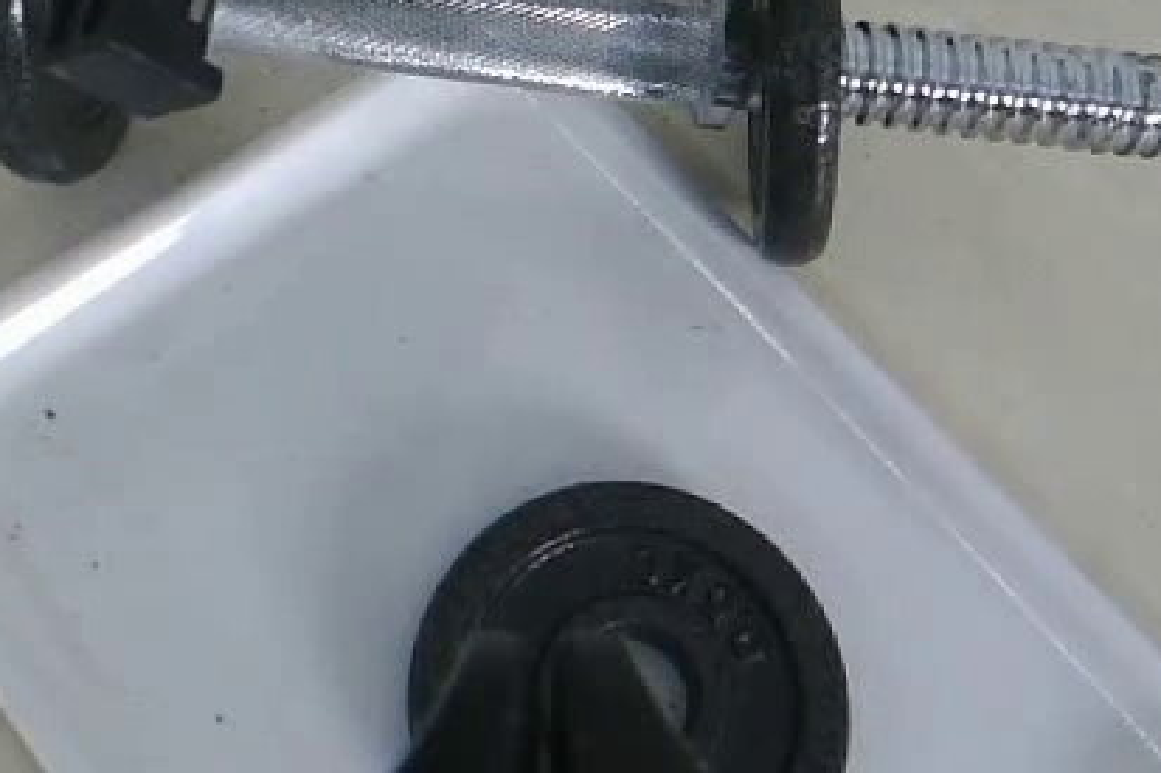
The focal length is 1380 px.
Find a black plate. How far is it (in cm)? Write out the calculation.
Position in the image: (771, 684)
Edges: (441, 579), (848, 718)
Apparent size = √((848 - 441)² + (718 - 579)²) = 430 px
True size ≈ 9.0 cm
Depth = focal length × true size / apparent size = 1380 × 9.0 / 430 = 28.9 cm
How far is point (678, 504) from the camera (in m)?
0.304
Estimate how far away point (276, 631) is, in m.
0.292
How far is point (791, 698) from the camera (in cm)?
29.0
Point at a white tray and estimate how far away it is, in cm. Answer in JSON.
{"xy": [237, 476], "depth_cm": 30.6}
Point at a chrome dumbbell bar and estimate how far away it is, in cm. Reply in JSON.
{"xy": [462, 18], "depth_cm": 29.7}
